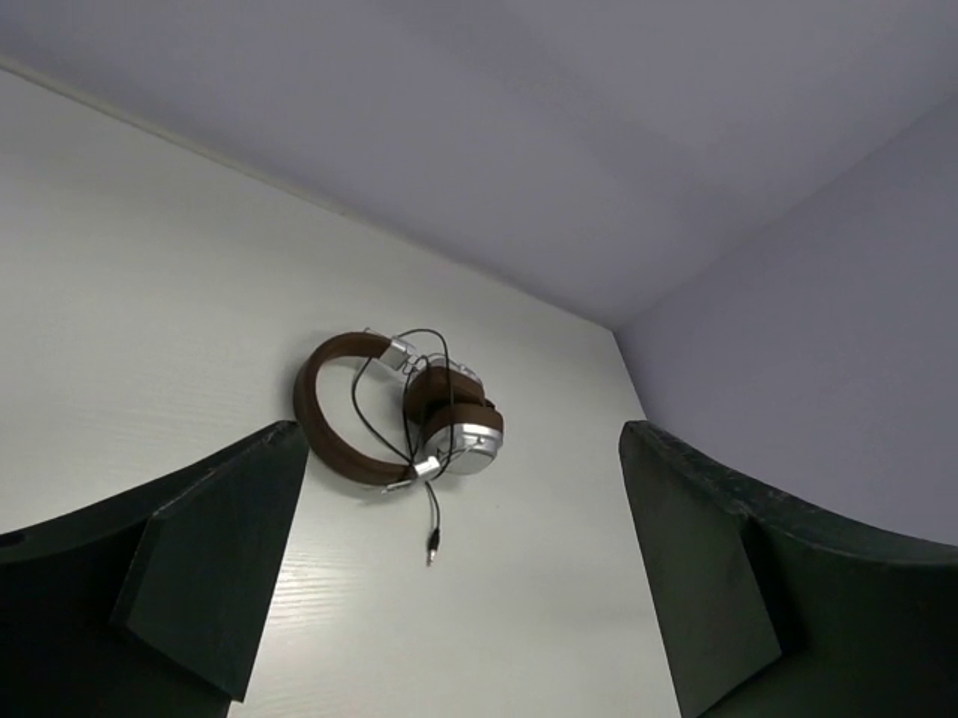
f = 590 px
In this wrist-cam shot, is the headphones at pixel <460, 425> on the left or the right side of the fingers? -> Left
What depth would a depth sensor at the camera report for the headphones at pixel <460, 425>? Roughly is fine. -> 540 mm
